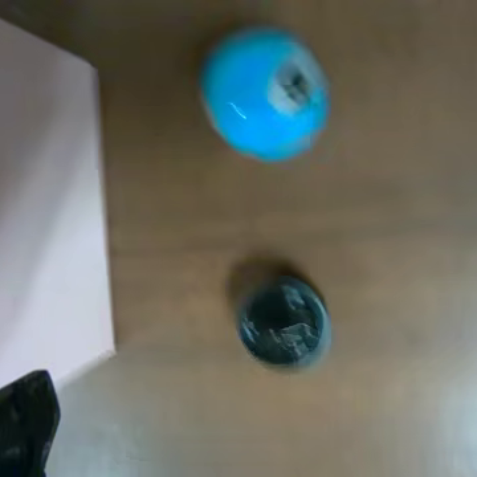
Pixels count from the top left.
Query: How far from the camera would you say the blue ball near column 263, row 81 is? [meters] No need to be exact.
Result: In this image, the depth of the blue ball near column 263, row 81 is roughly 0.19 meters.
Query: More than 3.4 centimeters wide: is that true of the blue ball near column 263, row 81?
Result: Yes.
